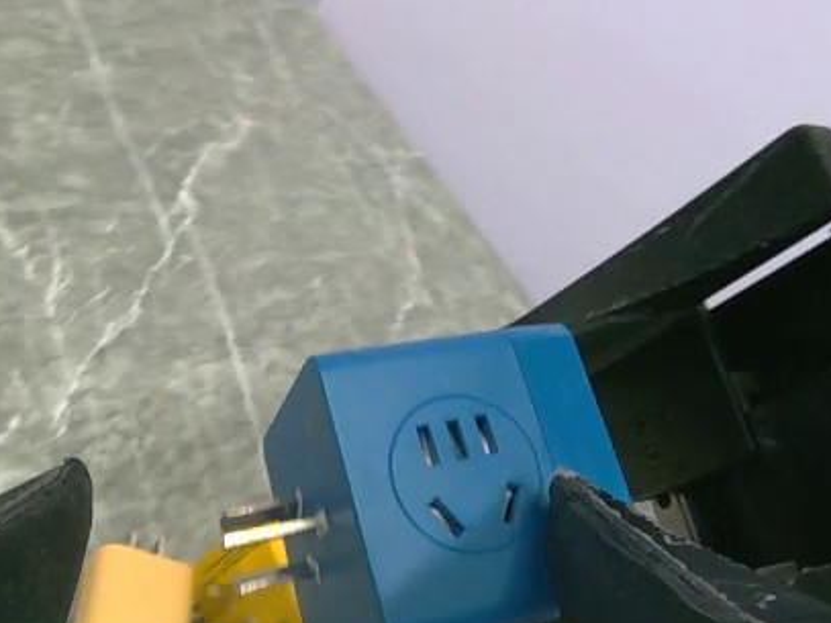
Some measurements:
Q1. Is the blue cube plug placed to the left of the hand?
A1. no

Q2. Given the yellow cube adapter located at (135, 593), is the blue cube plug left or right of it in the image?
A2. right

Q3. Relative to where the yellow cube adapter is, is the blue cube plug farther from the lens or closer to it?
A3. closer

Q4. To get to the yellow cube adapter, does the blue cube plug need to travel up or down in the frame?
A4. down

